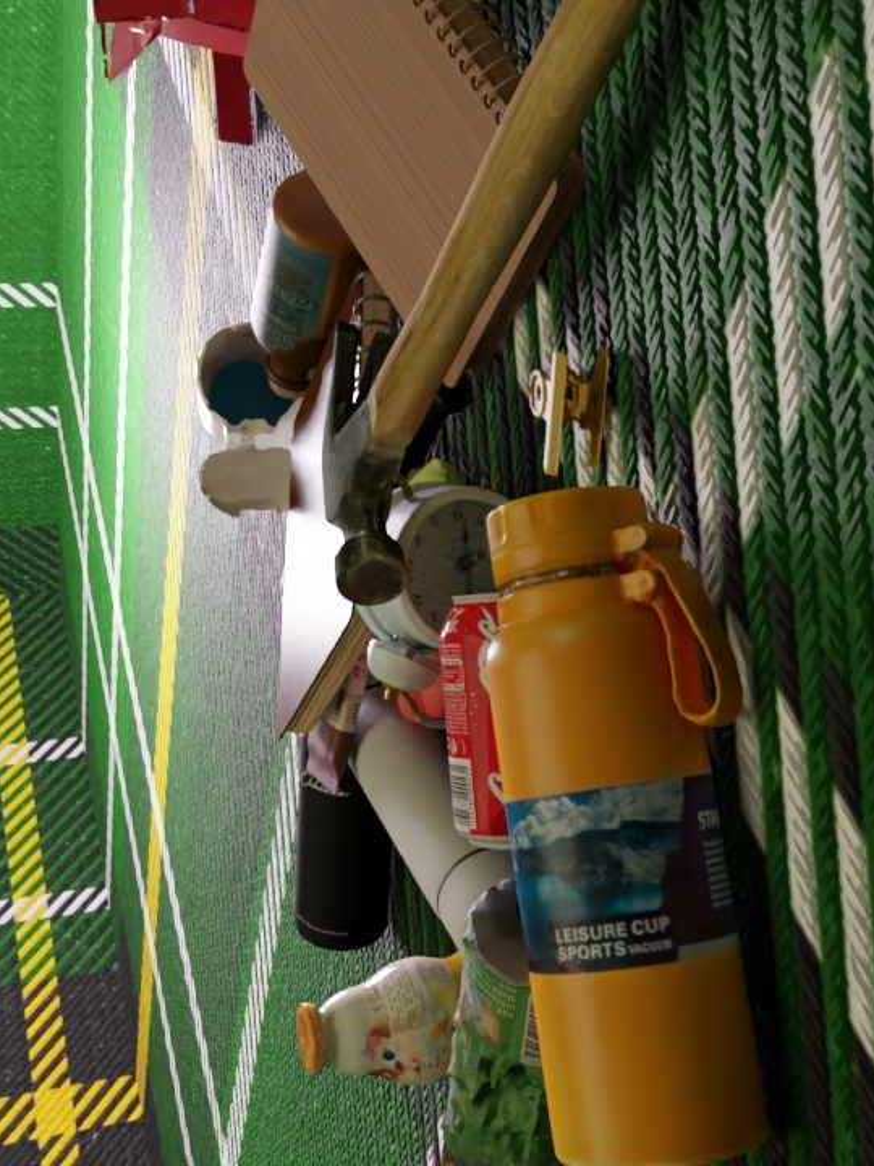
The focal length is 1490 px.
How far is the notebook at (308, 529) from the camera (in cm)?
82.9
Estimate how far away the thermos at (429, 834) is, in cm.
76.4
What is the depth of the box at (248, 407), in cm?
100.9
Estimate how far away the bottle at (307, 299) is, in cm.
90.5
